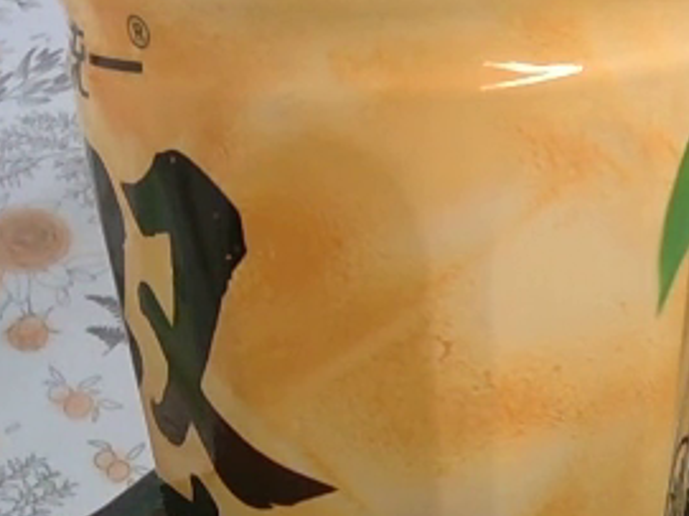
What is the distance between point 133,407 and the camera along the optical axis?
1.453 feet

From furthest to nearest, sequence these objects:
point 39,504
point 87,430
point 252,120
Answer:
1. point 87,430
2. point 39,504
3. point 252,120

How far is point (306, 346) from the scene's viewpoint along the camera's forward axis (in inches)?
2.95

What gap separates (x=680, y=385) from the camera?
0.282 ft

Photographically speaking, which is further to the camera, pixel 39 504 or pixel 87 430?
pixel 87 430

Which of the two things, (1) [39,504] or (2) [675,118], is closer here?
(2) [675,118]

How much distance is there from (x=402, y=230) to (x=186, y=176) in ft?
0.05

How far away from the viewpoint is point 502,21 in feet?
0.21

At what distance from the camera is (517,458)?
3.04 inches

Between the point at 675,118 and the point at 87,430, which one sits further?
the point at 87,430

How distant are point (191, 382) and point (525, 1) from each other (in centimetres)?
4.0

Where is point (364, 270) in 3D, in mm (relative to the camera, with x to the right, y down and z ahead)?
(2, 1, 72)

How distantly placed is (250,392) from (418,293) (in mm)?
17

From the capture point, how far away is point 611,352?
7.7 cm

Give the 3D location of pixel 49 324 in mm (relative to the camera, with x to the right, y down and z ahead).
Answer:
(-133, 31, 464)

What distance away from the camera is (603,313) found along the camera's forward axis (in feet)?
0.25

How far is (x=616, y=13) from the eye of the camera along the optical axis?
6.8 centimetres

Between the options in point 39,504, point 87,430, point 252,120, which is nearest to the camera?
point 252,120

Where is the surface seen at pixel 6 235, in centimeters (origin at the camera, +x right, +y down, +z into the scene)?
(-16.1, -1.0, 49.3)

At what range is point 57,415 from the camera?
43.3cm

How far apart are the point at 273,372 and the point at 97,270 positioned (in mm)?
427
